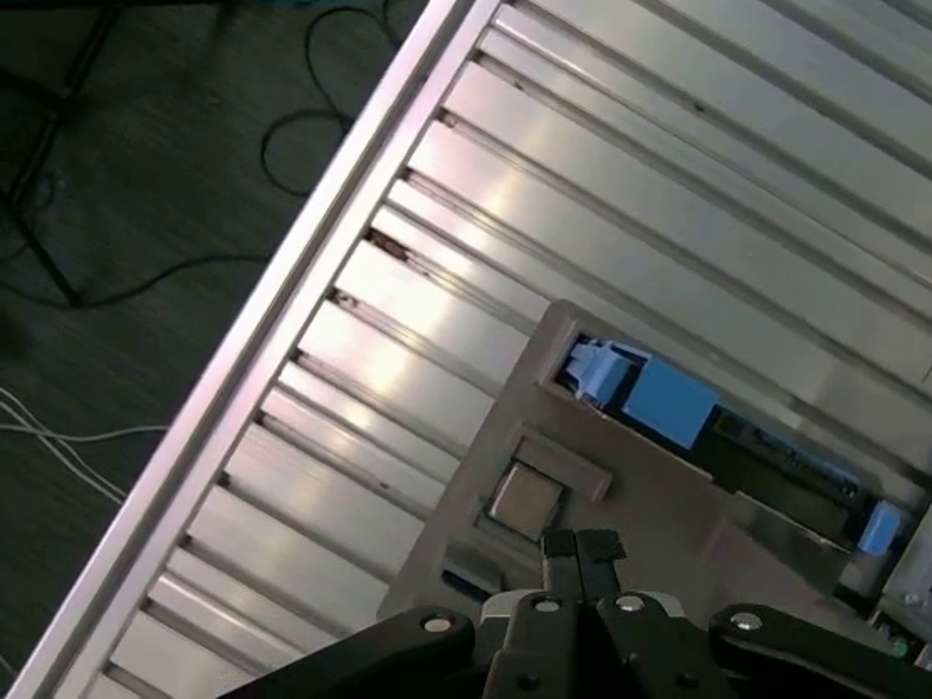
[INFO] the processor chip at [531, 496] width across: 0.03 m.
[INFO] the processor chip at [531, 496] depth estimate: 0.36 m.
